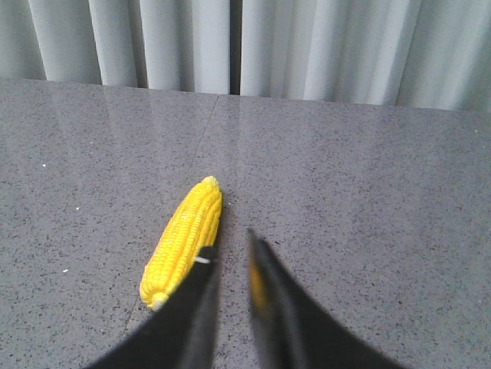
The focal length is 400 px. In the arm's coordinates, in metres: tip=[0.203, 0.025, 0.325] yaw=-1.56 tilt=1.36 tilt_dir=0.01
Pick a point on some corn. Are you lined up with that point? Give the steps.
Corn: pixel (190, 230)
Going straight down, the gripper lands: below the image
Offset right in the image ≈ -0.045 m
Offset up in the image ≈ 0.198 m
Image right, in the arm's axes = (cos(yaw), sin(yaw)) = (cos(-1.56), sin(-1.56)) = (0.011, -1.000)
Image up, in the arm's axes = (-sin(yaw), cos(yaw)) = (1.000, 0.011)
Move = offset right · image right + offset up · image up = -0.045 · (0.011, -1.000) + 0.198 · (1.000, 0.011) = (0.198, 0.047) m
New position = tip + move = (0.203, 0.025) + (0.198, 0.047) = (0.401, 0.072) m
Length of the move = √(0.198² + 0.047²) = 0.204 m
Lined up (within 0.02 m)? 0.204 ≥ 0.02, so no
